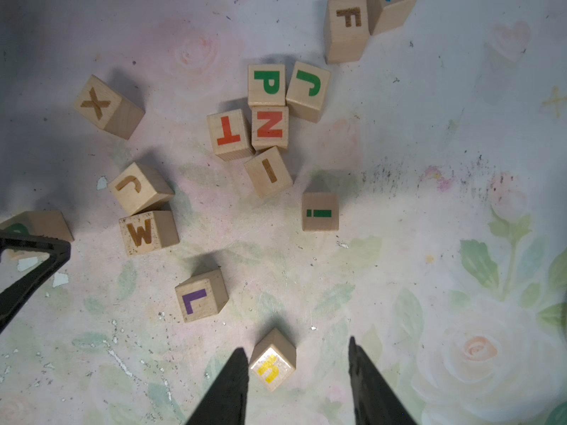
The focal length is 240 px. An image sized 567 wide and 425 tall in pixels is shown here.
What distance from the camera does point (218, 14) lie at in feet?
0.731

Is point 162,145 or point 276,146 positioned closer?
point 276,146

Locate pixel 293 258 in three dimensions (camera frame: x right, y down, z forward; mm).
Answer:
(10, 41, 223)

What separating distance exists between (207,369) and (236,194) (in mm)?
160

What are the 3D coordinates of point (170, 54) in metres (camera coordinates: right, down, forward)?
(-0.102, -0.134, 0.225)

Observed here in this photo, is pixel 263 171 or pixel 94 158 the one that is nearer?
pixel 263 171

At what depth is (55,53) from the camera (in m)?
0.230

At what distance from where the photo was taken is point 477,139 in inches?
8.46

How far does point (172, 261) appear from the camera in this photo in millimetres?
229

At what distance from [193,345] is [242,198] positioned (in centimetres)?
14.0

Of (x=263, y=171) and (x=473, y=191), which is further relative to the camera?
(x=473, y=191)

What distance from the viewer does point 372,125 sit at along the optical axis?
21.8 centimetres

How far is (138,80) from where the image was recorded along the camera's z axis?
0.745ft

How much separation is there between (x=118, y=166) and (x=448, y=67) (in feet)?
1.034

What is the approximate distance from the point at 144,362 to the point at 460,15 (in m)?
0.422

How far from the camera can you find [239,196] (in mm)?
225

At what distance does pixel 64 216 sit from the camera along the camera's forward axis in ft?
0.763

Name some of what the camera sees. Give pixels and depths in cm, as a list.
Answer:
- yellow-lettered cube [272, 362]: 19.6 cm
